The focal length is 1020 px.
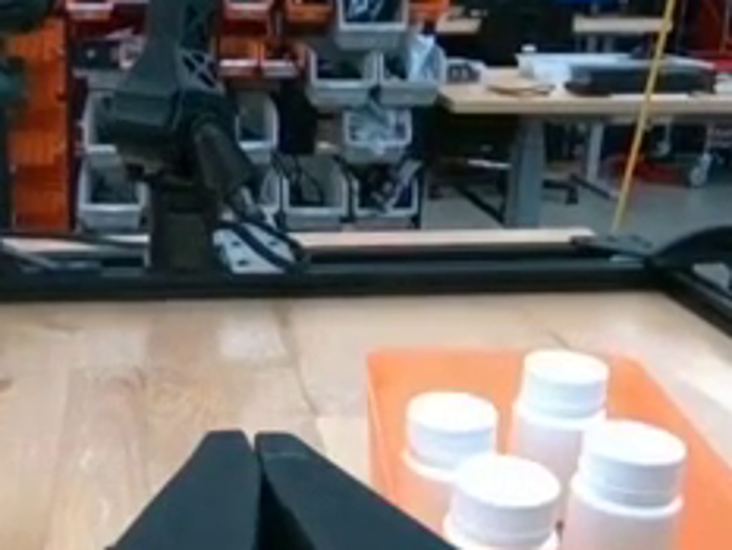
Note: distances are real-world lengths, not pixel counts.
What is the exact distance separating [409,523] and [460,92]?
226.5 centimetres

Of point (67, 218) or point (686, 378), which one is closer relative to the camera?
point (686, 378)

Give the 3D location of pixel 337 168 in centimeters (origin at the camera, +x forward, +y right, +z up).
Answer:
(231.2, -7.6, 24.0)

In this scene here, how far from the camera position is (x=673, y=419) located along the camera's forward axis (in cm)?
43.5

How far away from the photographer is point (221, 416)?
1.806 feet

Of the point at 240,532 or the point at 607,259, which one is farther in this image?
the point at 607,259

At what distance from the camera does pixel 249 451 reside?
0.316 feet

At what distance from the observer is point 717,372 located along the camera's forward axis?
0.668 m

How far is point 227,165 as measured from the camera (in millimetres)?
747

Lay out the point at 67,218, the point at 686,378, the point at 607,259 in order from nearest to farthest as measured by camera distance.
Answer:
1. the point at 686,378
2. the point at 607,259
3. the point at 67,218

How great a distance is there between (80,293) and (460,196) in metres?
2.182

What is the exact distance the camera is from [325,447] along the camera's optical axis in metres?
0.526

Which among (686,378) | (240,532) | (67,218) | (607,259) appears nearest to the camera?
(240,532)

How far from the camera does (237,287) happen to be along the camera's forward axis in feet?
2.425

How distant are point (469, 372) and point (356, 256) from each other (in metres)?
0.336

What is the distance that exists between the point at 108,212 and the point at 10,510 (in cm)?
198.4

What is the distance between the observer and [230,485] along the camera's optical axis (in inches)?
3.44

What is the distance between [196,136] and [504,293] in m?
0.257

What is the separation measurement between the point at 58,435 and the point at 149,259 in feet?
0.853

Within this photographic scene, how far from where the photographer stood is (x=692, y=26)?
3995 millimetres

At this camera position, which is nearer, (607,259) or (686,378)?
(686,378)

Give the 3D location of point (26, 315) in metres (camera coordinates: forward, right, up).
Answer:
(0.676, -0.238, -0.029)

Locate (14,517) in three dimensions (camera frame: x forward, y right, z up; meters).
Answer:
(0.431, -0.158, -0.110)
